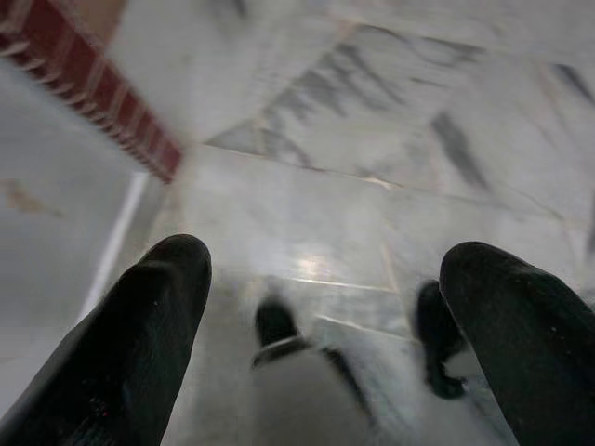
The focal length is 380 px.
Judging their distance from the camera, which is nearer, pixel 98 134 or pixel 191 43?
pixel 98 134

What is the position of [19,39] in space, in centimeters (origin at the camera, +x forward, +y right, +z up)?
(27.5, -20.9, 13.7)

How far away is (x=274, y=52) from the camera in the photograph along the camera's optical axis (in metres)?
0.74

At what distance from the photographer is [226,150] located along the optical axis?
2.277 feet

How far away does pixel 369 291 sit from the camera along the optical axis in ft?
2.19

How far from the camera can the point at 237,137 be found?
69.9 centimetres

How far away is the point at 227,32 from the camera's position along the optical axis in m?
0.77

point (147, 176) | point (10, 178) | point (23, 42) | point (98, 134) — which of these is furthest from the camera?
point (147, 176)

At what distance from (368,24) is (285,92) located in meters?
0.24

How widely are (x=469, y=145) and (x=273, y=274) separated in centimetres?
44.6

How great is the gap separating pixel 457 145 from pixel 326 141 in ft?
0.83

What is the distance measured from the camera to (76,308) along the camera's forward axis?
1.730 ft

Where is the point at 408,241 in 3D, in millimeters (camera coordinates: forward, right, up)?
(683, 190, -29)

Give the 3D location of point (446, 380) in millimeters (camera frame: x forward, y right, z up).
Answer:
(630, 240, -260)

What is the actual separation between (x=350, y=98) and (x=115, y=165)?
43.7 cm

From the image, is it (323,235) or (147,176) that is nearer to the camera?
(147,176)

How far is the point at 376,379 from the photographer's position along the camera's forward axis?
0.65 meters

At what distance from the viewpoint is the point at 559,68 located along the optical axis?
83.3 centimetres

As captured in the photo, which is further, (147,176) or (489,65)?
(489,65)

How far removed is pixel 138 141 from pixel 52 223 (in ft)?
0.49

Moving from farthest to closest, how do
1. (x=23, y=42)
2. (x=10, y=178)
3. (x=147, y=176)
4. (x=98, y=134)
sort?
(x=147, y=176)
(x=98, y=134)
(x=10, y=178)
(x=23, y=42)

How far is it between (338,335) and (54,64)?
544 millimetres

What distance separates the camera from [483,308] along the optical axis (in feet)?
0.27
